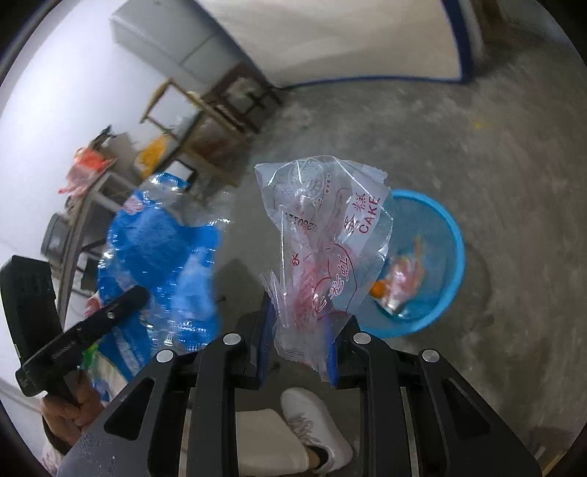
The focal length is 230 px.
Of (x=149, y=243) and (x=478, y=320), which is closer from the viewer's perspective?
(x=149, y=243)

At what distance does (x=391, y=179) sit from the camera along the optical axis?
66.1 centimetres

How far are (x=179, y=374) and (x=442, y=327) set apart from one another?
0.54 meters

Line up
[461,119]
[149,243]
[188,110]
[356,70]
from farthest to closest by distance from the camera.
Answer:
[188,110]
[356,70]
[461,119]
[149,243]

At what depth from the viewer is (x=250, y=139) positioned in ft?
4.55

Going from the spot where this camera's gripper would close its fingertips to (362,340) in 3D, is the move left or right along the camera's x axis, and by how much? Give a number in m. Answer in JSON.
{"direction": "right", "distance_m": 0.022}

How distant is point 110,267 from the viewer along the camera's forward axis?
0.13 m

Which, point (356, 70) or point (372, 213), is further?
point (356, 70)

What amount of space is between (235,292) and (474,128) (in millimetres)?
1094

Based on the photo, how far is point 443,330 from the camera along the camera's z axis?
0.41m

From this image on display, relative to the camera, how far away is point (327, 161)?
101 mm

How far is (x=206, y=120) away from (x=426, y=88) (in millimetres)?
1120

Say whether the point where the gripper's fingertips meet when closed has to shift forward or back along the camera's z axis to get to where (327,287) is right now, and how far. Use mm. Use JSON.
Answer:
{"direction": "back", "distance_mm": 38}

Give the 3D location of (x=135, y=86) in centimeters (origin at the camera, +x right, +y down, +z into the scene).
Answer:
(-157.4, -149.5, 134.3)

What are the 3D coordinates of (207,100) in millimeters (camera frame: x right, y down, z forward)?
(-546, -846, 1086)

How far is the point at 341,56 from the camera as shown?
900 millimetres

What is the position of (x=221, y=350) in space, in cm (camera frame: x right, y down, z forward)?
(-2.8, 3.9, 7.1)

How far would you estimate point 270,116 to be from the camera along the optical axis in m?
1.38

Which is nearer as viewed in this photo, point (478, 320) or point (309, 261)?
point (309, 261)

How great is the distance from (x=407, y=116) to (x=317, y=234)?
899 mm

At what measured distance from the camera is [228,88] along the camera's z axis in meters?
1.08

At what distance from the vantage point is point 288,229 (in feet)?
0.32

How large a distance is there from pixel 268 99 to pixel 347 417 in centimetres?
200.3

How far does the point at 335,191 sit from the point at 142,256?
0.15 m

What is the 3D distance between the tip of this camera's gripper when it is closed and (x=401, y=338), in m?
0.46

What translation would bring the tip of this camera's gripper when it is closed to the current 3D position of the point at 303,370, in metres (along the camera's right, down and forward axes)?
(0.012, 0.331, 0.443)

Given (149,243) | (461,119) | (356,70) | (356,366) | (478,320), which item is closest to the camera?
(356,366)
